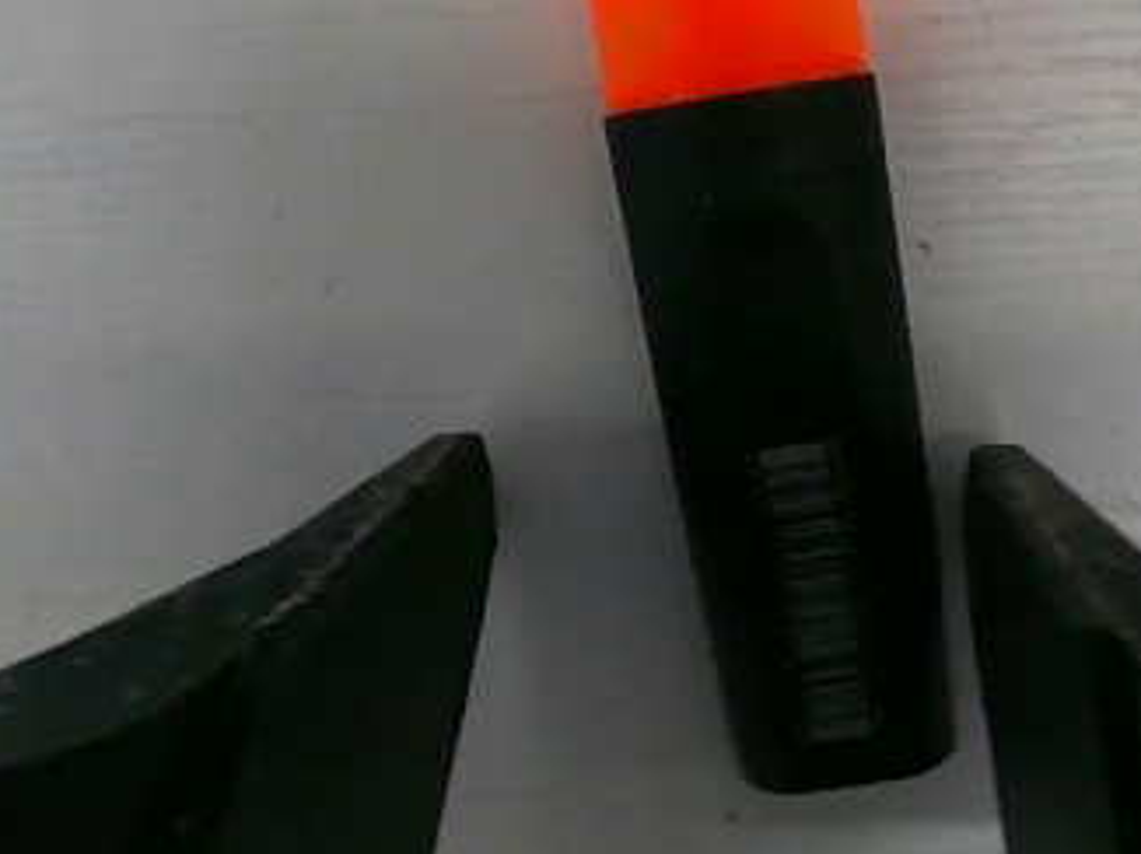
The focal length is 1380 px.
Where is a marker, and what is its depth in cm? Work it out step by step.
Position in the image: (736, 61)
Edges: (639, 291), (896, 254)
Apparent size = √((896 - 639)² + (291 - 254)²) = 260 px
Real size ≈ 2.6 cm
Distance from the camera = focal length · real size / apparent size = 1380 · 2.6 / 260 = 13.8 cm
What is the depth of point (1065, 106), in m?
0.148
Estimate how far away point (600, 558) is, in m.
0.153
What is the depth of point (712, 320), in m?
0.136
